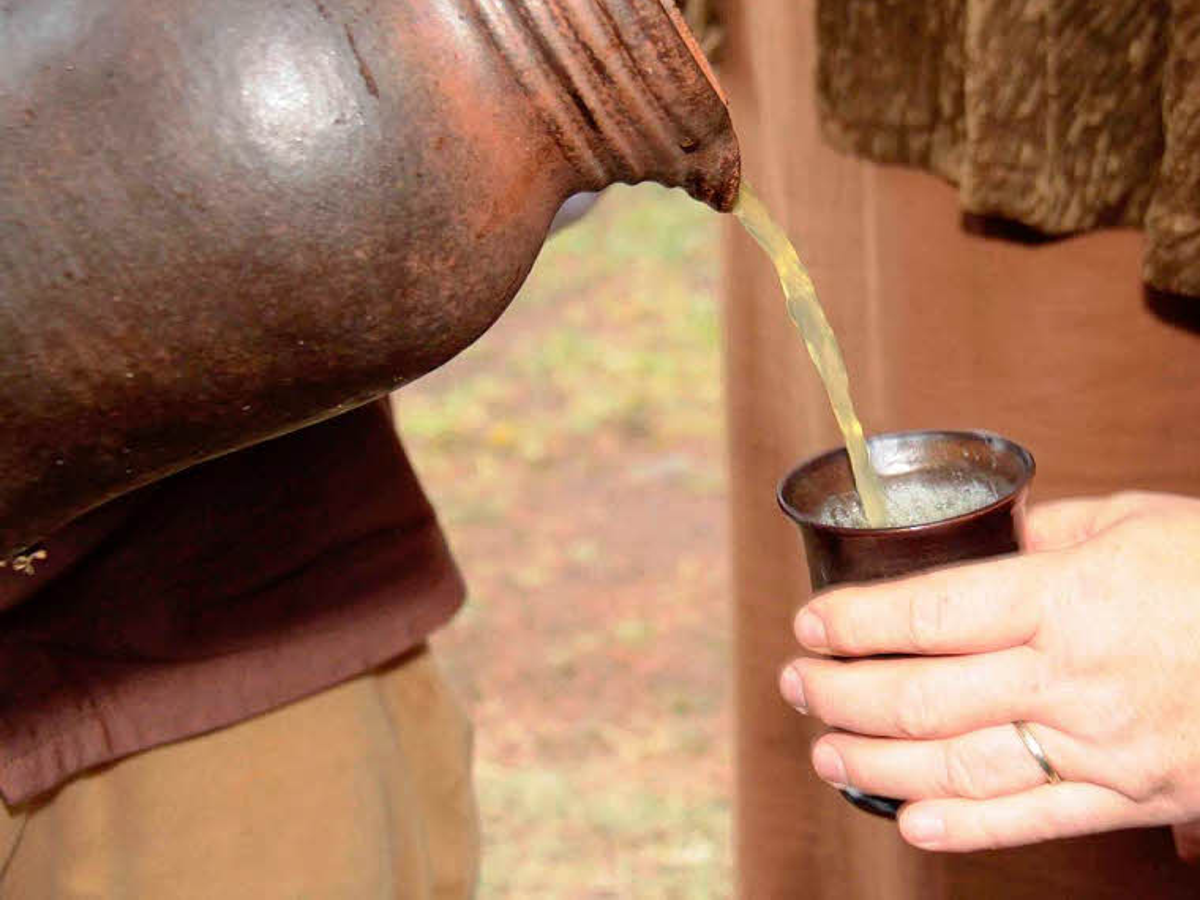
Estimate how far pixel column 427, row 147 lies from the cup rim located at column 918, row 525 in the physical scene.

0.175 m.

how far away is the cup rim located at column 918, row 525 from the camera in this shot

0.751 m.

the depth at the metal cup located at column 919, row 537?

0.753 m.

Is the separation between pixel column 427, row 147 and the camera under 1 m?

Yep.

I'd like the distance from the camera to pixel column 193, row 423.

0.674 m.

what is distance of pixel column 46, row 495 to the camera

0.679 m.

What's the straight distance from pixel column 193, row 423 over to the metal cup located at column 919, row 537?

0.197 m.

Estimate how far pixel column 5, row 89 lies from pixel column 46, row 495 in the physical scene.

0.099 m.

